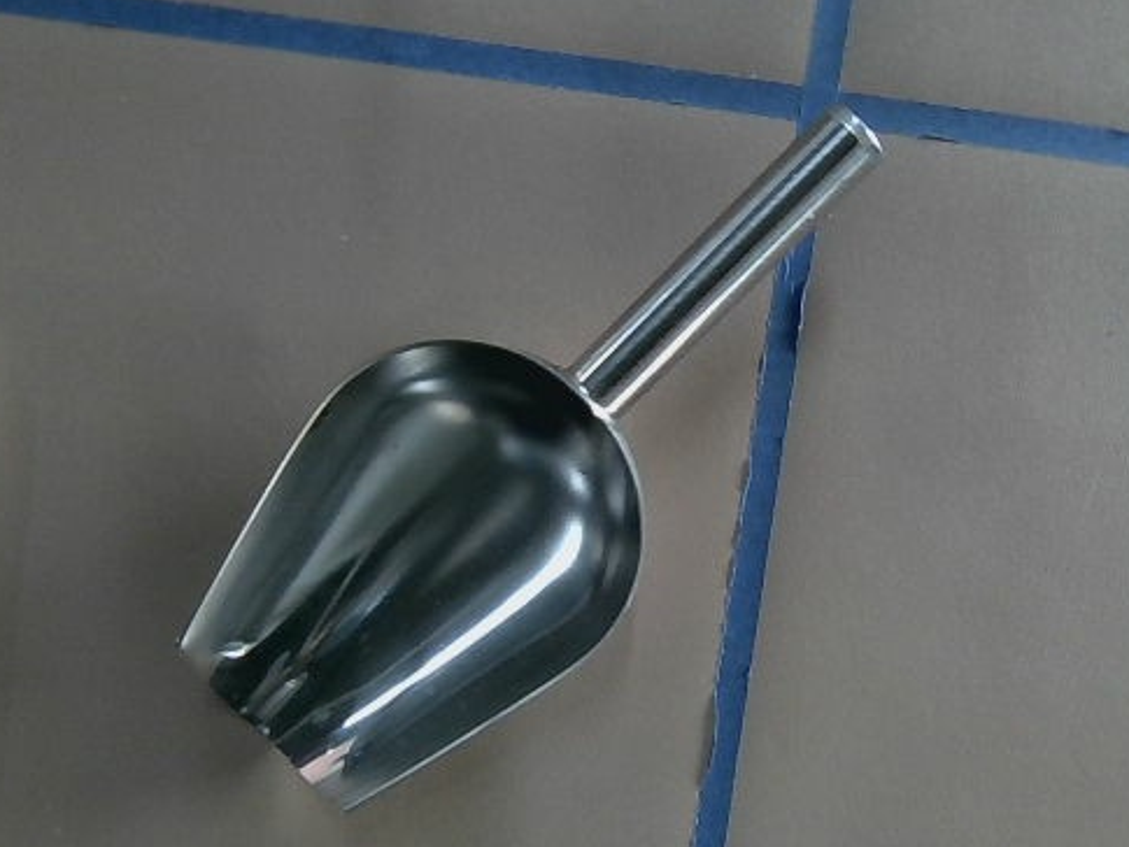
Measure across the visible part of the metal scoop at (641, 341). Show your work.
Real span ≈ 23.9 cm
Edge pixels: (256, 727), (862, 122)
Span in the image = √((862 - 256)² + (727 - 122)²) = 856 px
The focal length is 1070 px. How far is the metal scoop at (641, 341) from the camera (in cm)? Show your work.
Depth = focal length × real span / span in the image = 1070 × 23.9 / 856 = 29.9 cm
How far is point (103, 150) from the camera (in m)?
0.317
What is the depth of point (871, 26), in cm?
31.4
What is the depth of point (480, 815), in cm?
33.3
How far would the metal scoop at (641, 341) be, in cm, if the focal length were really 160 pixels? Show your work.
Depth = focal length × real span / span in the image = 160 × 23.9 / 856 = 4.5 cm
